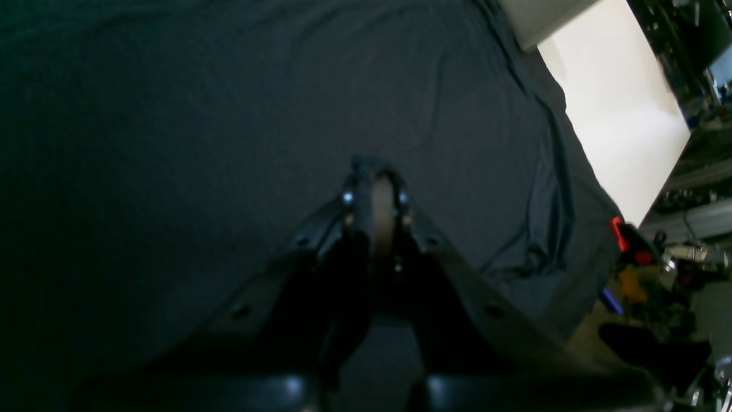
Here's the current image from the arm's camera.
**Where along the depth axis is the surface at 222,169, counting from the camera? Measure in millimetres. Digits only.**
230

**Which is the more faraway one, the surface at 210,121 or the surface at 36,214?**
surface at 210,121

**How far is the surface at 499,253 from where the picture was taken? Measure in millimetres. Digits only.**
357

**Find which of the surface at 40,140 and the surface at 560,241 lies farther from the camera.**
surface at 560,241

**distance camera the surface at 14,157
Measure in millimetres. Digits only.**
175

